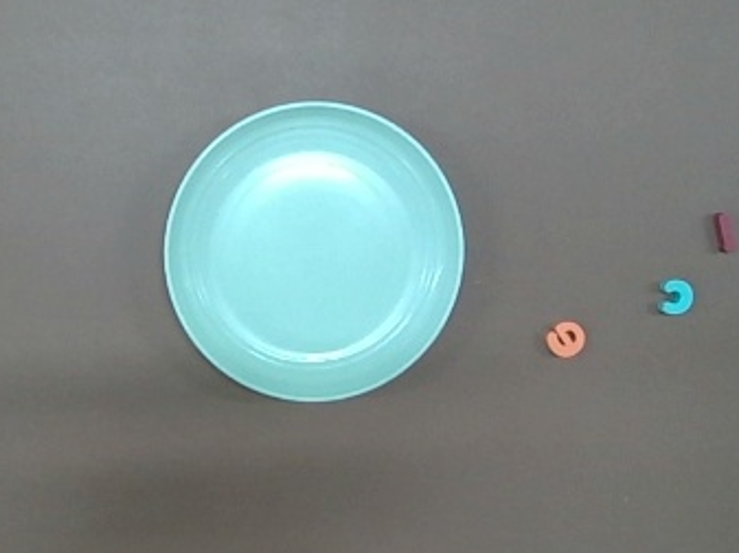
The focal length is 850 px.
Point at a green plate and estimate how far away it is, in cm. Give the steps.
Position in the image: (314, 233)
Opposite edges: (165, 252), (461, 252)
Size in pixels = 461 - 165 = 296 px
Physical size ~ 19.5 cm
Depth = focal length * physical size / size in pixels = 850 * 19.5 / 296 = 56.0 cm
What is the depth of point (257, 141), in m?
0.558
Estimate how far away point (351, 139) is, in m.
0.562
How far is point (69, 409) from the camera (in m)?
0.591
